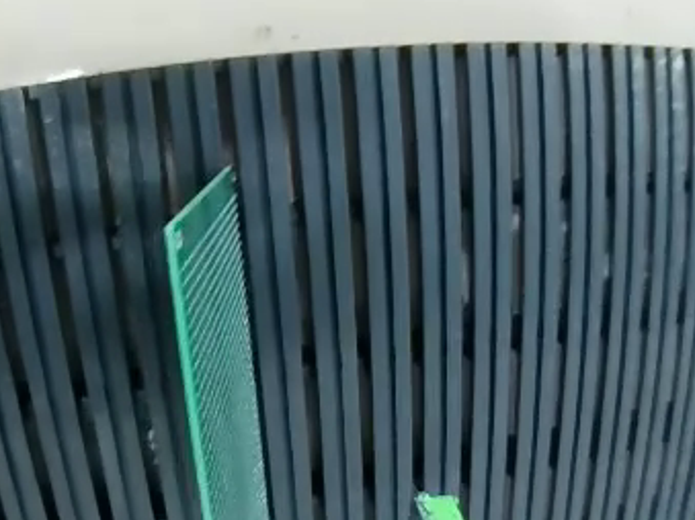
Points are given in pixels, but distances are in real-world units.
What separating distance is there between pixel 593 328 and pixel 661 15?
0.357 ft

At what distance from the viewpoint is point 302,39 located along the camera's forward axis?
0.203 m

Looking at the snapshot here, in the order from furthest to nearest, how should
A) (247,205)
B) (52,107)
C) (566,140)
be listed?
1. (566,140)
2. (247,205)
3. (52,107)

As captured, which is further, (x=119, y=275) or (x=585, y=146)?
(x=585, y=146)

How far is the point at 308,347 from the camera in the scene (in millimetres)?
206

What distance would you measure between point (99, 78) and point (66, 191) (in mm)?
30

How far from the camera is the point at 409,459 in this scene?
8.60 inches

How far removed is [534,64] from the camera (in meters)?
0.200

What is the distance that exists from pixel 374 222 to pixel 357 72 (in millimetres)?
40

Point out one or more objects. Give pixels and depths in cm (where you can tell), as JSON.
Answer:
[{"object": "long black ribbed rack", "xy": [562, 299], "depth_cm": 22.2}, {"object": "green BCB", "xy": [220, 422]}]

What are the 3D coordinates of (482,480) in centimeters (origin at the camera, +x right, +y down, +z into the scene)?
(4.4, 6.9, 22.7)

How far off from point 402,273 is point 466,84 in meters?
0.055

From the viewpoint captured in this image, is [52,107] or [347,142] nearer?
[52,107]

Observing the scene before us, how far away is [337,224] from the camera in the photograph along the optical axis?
7.71 inches

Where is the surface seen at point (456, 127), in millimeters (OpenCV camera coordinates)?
(30, -36, 199)

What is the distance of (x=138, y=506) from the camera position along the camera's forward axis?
200 mm

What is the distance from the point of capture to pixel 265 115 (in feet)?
0.605

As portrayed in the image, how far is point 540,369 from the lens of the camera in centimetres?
22.4
